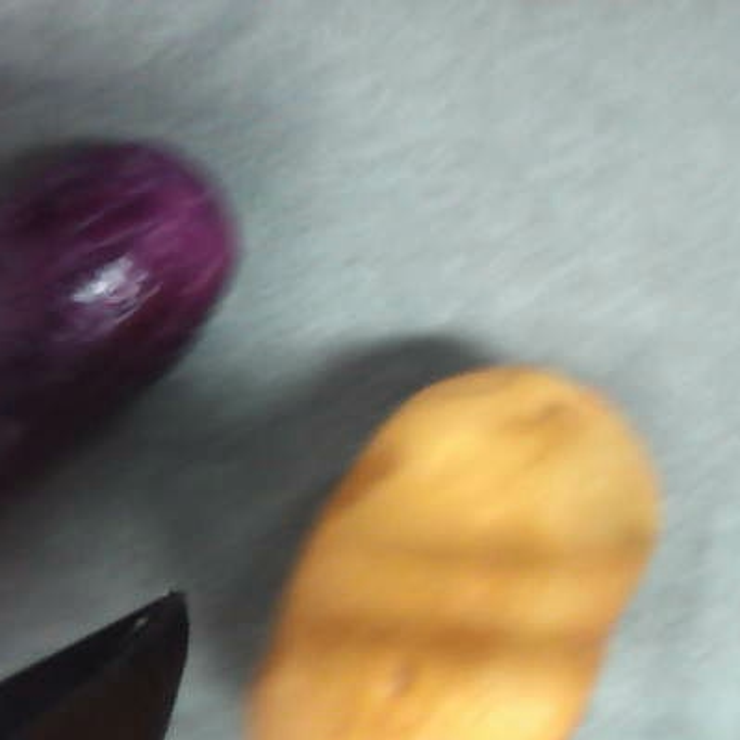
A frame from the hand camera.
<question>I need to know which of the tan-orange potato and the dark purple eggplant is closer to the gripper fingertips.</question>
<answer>tan-orange potato</answer>
